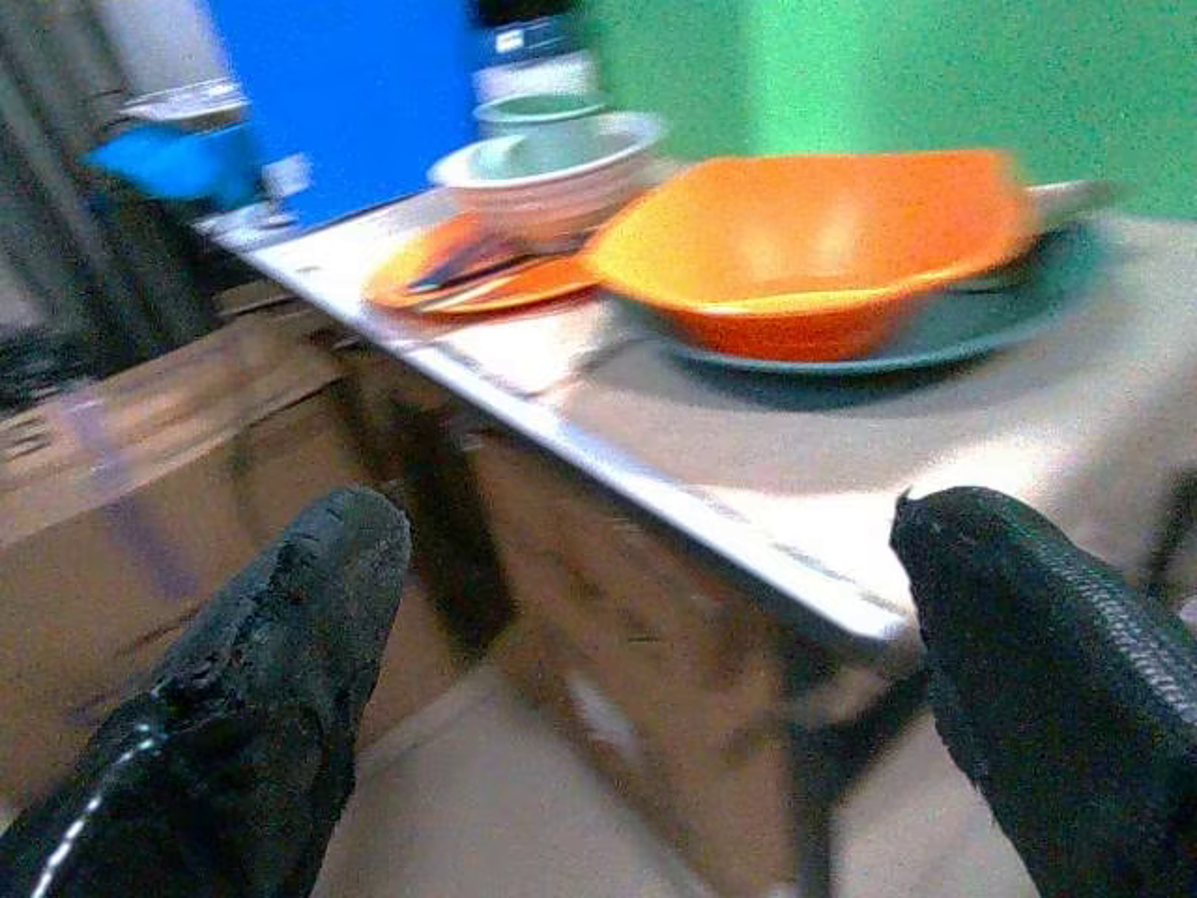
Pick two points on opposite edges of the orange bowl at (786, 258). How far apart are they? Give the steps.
Physical span ≈ 17.0 cm
Endpoints: (588, 265), (1022, 251)
Apparent span = sqrt((1022 - 588)^2 + (265 - 251)^2) = 434 px
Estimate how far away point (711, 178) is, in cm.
39.4
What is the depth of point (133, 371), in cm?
92.8
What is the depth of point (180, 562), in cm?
74.7
